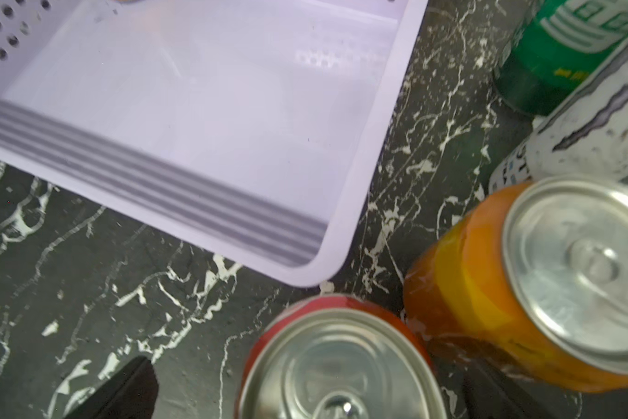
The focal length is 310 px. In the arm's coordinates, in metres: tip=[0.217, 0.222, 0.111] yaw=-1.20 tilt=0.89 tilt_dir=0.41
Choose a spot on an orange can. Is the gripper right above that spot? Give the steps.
Orange can: pixel (552, 288)
Going straight down, the gripper lands at: (311, 372)
Offset right in the image ~ 0.072 m
Offset up in the image ~ 0.021 m
Image right, in the arm's axes = (cos(yaw), sin(yaw)) = (cos(-1.20), sin(-1.20)) = (0.362, -0.932)
Image up, in the arm's axes = (-sin(yaw), cos(yaw)) = (0.932, 0.362)
Move = offset right * image right + offset up * image up = 0.072 * (0.362, -0.932) + 0.021 * (0.932, 0.362) = (0.046, -0.060) m
Target = tip + move = (0.217, 0.222) + (0.046, -0.060) = (0.263, 0.162) m
Distance to move = sqrt(0.046**2 + (-0.060)**2) = 0.076 m
Lined up (within 0.02 m)? 0.076 >= 0.02, so no
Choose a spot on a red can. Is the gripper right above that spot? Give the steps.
Red can: pixel (341, 395)
Going straight down, the gripper lands at: (311, 372)
Offset right in the image ~ 0.009 m
Offset up in the image ~ -0.005 m
Image right, in the arm's axes = (cos(yaw), sin(yaw)) = (cos(-1.20), sin(-1.20)) = (0.362, -0.932)
Image up, in the arm's axes = (-sin(yaw), cos(yaw)) = (0.932, 0.362)
Move = offset right * image right + offset up * image up = 0.009 * (0.362, -0.932) + (-0.005) * (0.932, 0.362) = (-0.001, -0.010) m
Target = tip + move = (0.217, 0.222) + (-0.001, -0.010) = (0.216, 0.212) m
Distance to move = sqrt((-0.001)**2 + (-0.010)**2) = 0.010 m
Lined up (within 0.02 m)? 0.010 < 0.02, so yes
